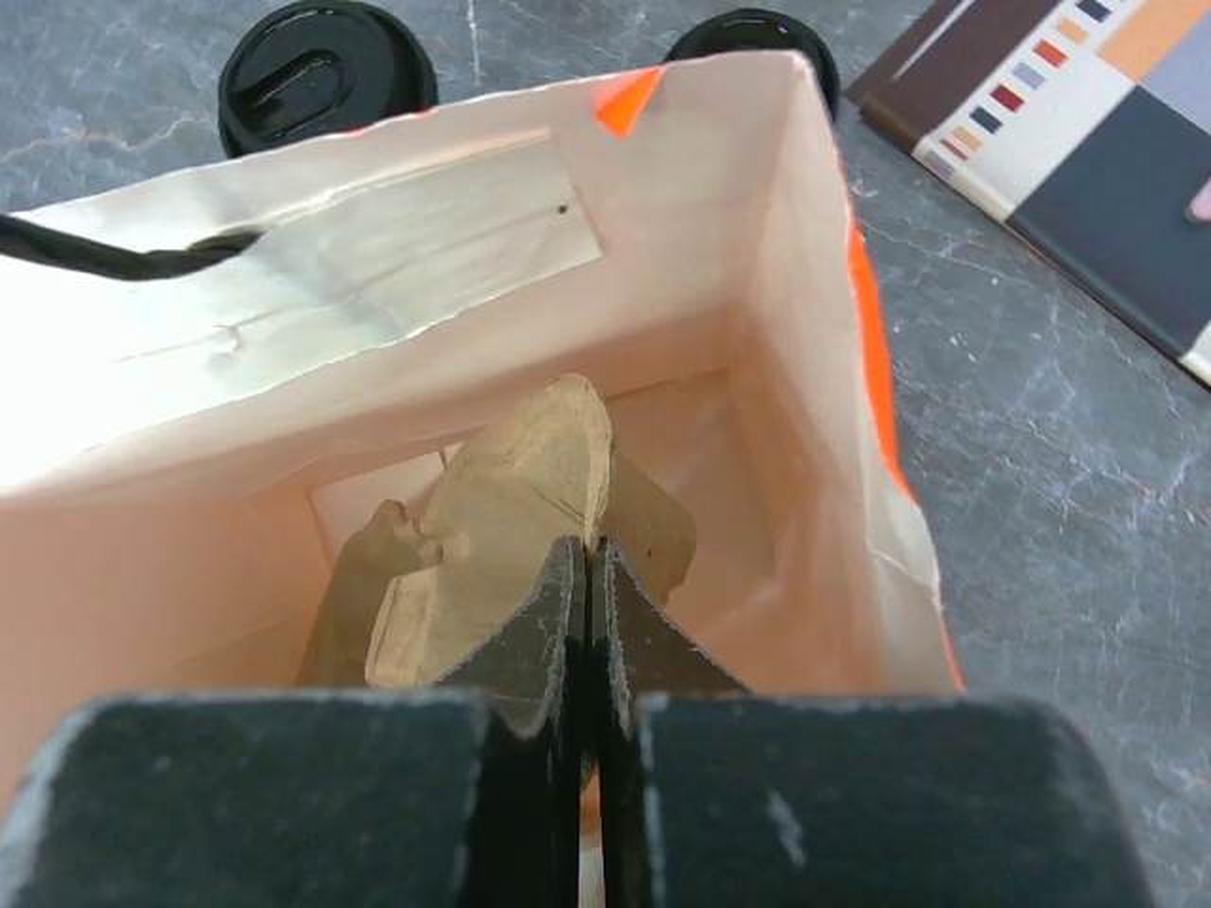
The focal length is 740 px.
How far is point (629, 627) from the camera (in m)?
0.098
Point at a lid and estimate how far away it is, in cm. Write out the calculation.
Position in the image: (316, 67)
Endpoints: (217, 91), (418, 44)
Size in pixels = sqrt((418 - 217)^2 + (91 - 44)^2) = 206 px
Real size ≈ 7.8 cm
Distance from the camera = focal length * real size / size in pixels = 740 * 7.8 / 206 = 28.0 cm
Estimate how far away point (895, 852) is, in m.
0.030
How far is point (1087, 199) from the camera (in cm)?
32.6
